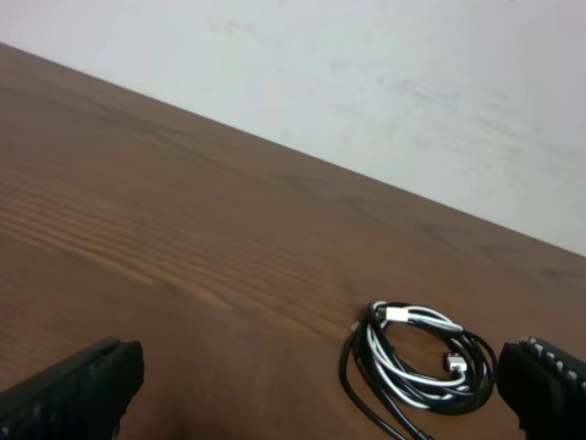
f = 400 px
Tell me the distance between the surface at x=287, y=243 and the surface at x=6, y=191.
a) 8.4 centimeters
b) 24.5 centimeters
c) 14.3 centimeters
b) 24.5 centimeters
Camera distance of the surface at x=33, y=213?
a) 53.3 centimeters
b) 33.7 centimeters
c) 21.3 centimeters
b) 33.7 centimeters
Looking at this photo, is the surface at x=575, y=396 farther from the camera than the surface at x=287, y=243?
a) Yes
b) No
b) No
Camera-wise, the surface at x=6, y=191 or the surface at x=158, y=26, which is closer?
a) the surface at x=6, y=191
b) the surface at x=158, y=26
a) the surface at x=6, y=191
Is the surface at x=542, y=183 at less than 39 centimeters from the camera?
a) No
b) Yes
a) No
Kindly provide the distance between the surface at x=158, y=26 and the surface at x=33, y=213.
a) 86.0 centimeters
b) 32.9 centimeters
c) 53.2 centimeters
b) 32.9 centimeters
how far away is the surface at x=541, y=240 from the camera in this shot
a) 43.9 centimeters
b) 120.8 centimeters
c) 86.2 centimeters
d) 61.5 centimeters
d) 61.5 centimeters
